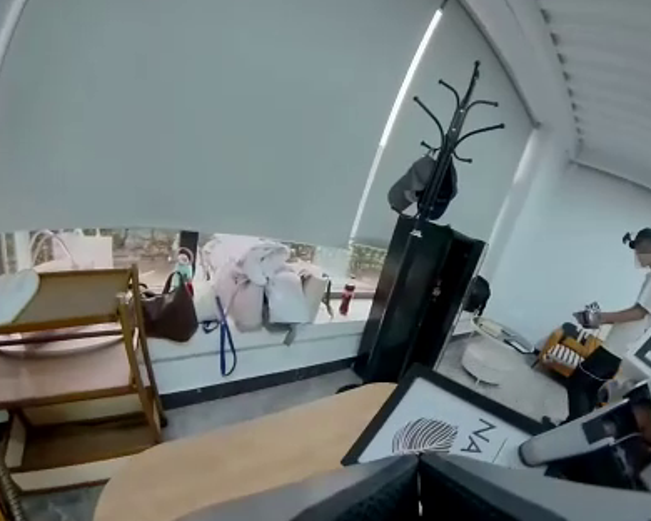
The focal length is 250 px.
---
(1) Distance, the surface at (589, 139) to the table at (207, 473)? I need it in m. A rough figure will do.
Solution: 4.2 m.
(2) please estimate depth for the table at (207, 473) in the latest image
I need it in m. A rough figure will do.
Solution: 0.4 m.
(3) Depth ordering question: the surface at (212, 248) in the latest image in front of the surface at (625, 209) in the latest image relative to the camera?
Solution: Yes.
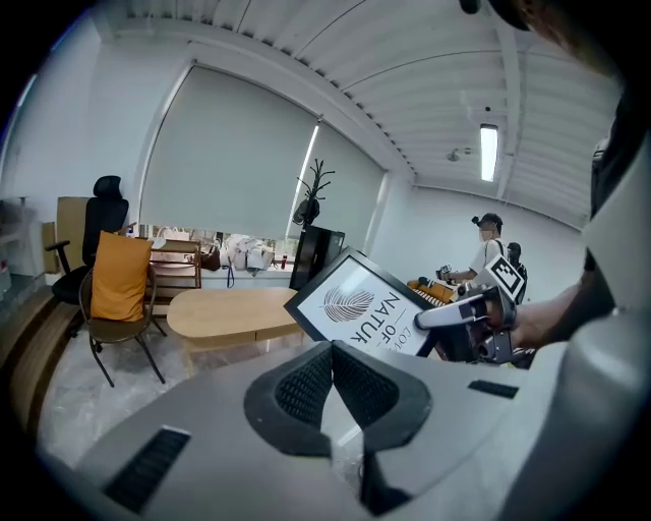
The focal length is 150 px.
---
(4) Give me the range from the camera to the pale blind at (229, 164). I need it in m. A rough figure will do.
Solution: 1.3 m.
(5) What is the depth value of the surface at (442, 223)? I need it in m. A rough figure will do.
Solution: 2.8 m.
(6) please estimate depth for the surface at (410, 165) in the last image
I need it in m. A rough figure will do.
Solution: 2.8 m.
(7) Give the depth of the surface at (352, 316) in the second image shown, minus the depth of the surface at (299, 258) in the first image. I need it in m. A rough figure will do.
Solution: -1.3 m.
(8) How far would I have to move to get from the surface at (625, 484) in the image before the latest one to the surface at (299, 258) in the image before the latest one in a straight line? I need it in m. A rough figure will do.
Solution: 1.5 m.
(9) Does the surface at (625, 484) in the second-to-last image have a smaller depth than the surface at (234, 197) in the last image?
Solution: Yes.
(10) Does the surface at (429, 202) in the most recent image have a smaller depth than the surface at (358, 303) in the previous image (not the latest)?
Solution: No.
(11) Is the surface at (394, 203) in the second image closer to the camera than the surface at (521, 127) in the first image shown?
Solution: No.
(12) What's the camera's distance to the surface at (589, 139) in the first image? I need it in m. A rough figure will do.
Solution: 2.0 m.
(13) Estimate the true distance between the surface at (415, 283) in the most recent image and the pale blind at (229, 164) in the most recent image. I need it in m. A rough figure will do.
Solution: 3.7 m.
